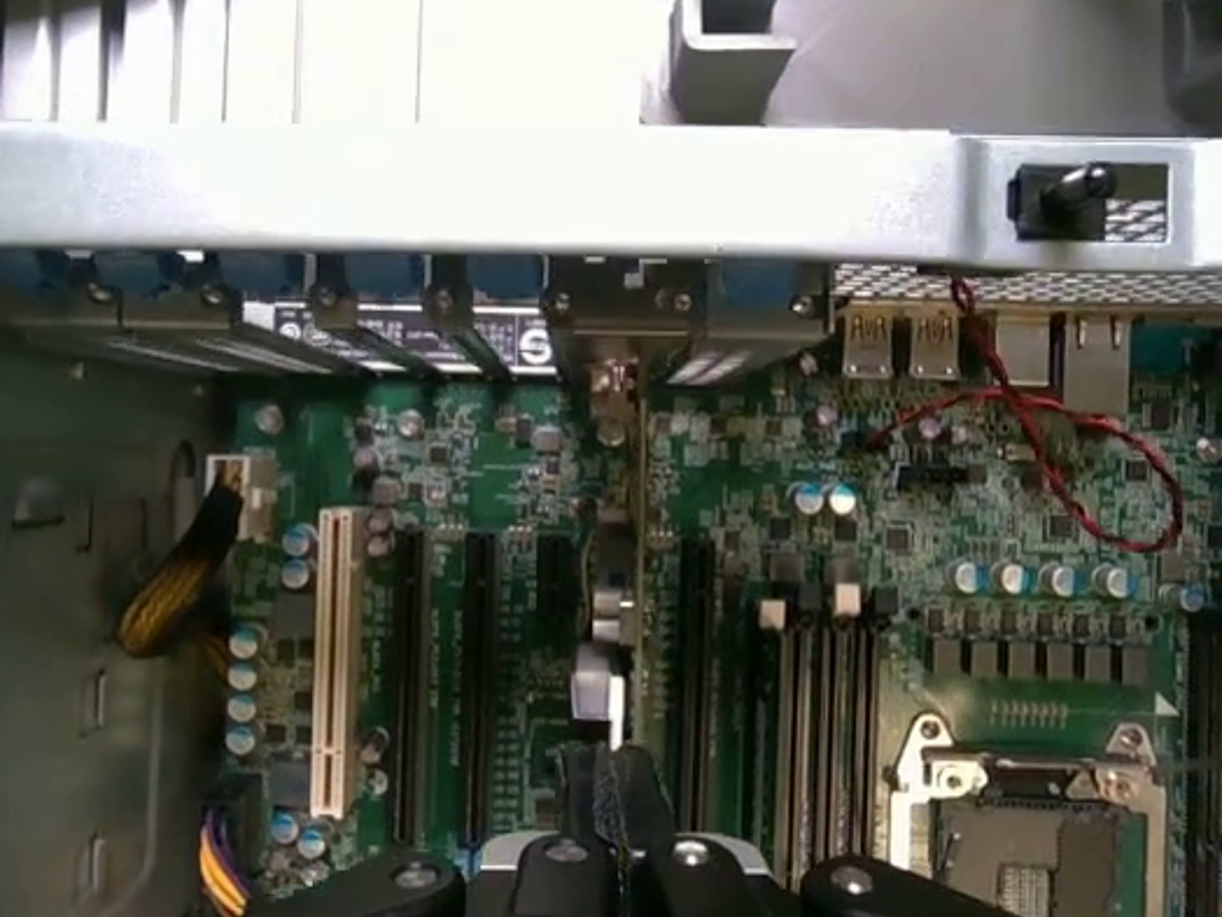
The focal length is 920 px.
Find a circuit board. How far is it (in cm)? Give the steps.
Location: (854, 598)
Edge pixels: (237, 617), (1190, 651)
Size in the image = √((1190 − 237)² + (651 − 617)²) = 954 px
Physical size ≈ 27.4 cm
Depth = focal length × physical size ÷ size in the image = 920 × 27.4 ÷ 954 = 26.4 cm
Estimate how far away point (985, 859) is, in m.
0.257
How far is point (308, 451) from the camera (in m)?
0.271
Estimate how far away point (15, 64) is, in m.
0.294
